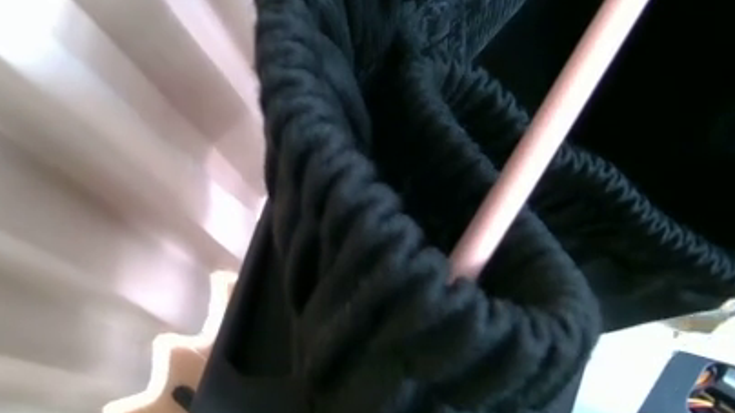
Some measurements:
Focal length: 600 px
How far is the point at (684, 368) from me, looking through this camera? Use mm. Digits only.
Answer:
973
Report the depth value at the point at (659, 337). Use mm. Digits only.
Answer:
997
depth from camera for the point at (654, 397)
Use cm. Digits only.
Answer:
97.1
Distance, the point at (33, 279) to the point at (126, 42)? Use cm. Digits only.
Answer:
43.4
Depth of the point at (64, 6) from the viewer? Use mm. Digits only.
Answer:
734
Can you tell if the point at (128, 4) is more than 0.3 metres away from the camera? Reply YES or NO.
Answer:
YES.
